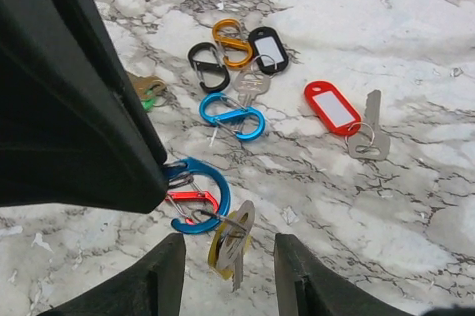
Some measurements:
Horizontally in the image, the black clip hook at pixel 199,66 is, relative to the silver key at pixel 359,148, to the left.
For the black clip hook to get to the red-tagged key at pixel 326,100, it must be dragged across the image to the right.
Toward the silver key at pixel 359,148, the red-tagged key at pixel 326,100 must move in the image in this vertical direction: down.
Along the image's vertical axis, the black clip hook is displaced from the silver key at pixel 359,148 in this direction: up.
